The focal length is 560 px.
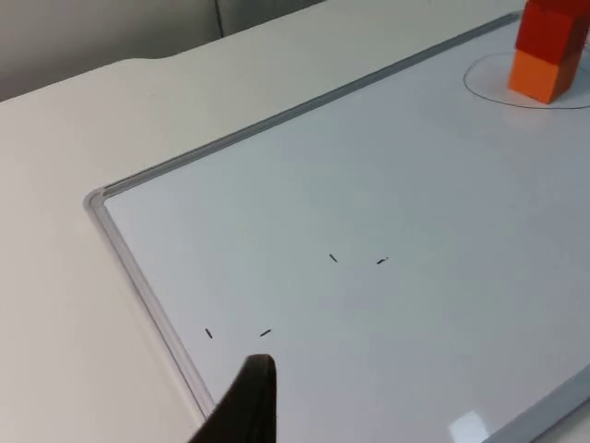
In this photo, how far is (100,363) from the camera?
0.440 m

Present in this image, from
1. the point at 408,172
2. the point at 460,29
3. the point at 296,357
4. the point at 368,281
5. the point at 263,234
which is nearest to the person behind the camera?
the point at 296,357

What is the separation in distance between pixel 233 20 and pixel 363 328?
55.1 cm

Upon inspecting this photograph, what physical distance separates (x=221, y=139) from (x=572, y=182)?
34.8 cm

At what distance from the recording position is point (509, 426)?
1.265ft

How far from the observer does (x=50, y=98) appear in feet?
2.243

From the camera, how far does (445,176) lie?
54.5cm

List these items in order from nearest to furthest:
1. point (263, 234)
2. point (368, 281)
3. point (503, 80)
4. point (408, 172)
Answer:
point (368, 281) < point (263, 234) < point (408, 172) < point (503, 80)

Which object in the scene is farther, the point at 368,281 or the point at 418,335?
the point at 368,281

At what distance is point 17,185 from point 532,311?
0.500 metres

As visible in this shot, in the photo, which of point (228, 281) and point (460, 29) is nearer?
point (228, 281)

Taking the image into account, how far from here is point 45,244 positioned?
1.725ft

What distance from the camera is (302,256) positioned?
1.611 ft

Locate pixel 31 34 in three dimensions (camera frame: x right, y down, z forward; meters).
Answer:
(-0.326, -0.242, 0.699)

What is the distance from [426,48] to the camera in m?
0.696

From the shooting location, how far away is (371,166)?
1.839 feet

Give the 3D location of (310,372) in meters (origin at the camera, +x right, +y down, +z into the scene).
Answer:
(0.009, 0.104, 0.419)

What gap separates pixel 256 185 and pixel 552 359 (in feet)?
0.979

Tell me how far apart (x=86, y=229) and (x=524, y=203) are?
1.329 feet

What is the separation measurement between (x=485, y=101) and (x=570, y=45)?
96 millimetres

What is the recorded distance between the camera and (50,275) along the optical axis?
50.0 cm

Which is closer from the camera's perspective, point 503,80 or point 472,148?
point 472,148

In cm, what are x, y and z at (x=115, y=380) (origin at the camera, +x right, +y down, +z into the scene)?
(-13.7, 11.2, 42.9)
